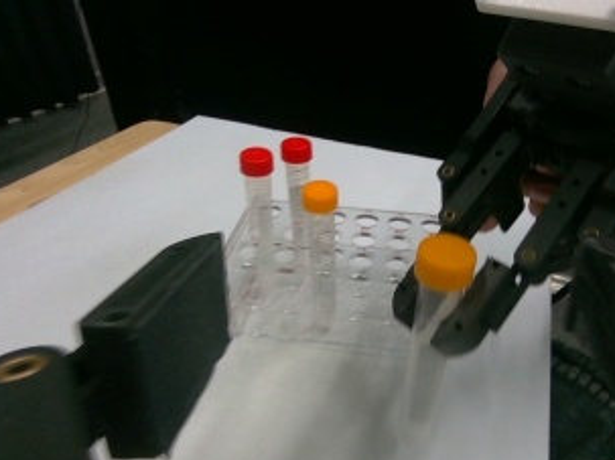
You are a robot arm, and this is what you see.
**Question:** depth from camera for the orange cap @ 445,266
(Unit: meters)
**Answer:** Estimated at 0.149 m.

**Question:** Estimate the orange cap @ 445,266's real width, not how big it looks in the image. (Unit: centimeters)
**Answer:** It's about 2.0 cm across.

